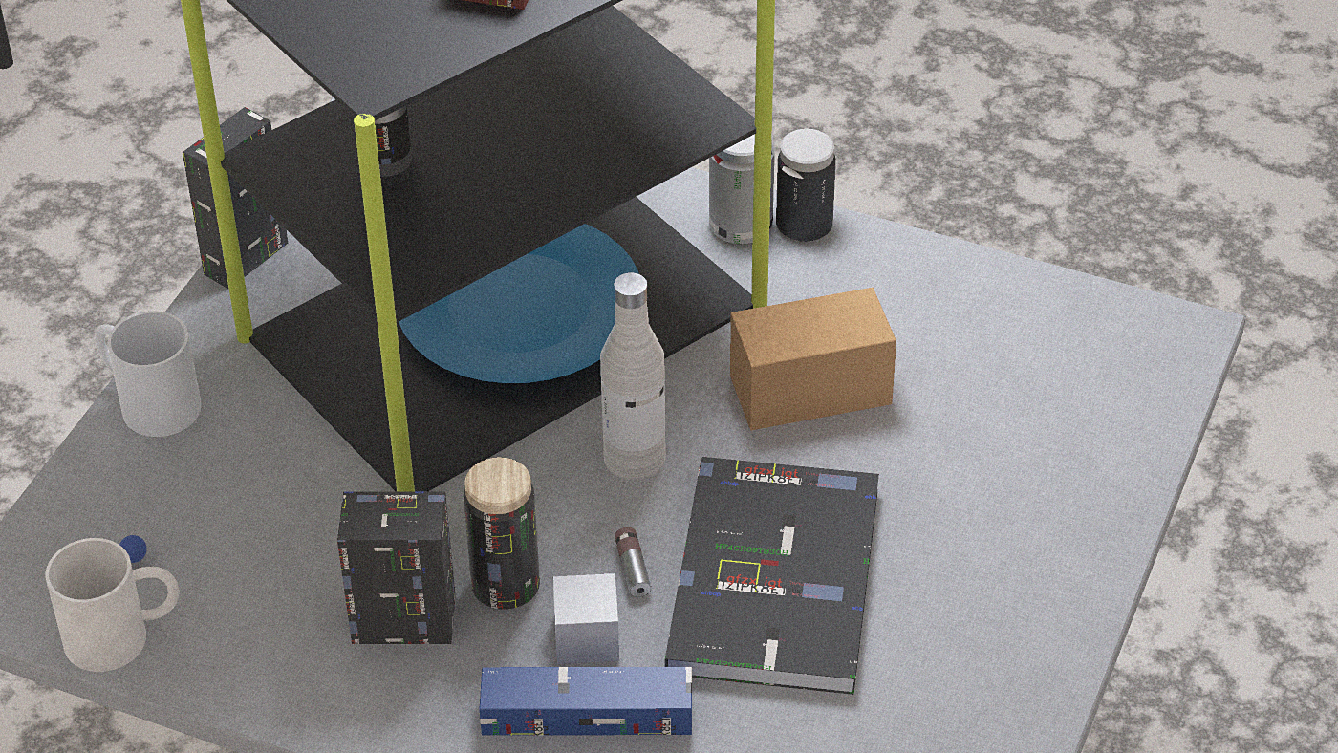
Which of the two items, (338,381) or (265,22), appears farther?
(338,381)

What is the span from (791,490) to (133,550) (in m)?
0.619

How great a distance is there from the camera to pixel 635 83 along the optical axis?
2686 mm

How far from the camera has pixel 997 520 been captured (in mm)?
2604

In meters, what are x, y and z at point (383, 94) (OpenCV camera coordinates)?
(-0.240, -0.237, 2.309)

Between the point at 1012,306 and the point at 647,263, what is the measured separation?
37.9cm

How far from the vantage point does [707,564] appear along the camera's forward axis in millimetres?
2538

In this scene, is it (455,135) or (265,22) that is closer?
(265,22)

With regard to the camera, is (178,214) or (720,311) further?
(178,214)

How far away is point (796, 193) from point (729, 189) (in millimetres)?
70

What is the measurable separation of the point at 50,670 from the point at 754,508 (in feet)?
2.177

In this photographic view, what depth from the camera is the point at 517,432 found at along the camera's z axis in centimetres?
268.1

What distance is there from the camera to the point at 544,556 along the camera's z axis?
2.576 metres

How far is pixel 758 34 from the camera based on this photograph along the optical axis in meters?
2.558

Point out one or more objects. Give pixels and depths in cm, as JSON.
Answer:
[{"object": "battery", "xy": [633, 562], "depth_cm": 254.3}, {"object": "jar", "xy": [806, 184], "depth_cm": 281.7}]

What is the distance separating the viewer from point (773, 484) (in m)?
2.608

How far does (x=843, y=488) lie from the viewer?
2.603 metres

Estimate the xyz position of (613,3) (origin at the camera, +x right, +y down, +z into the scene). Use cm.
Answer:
(-4.9, -32.6, 240.2)
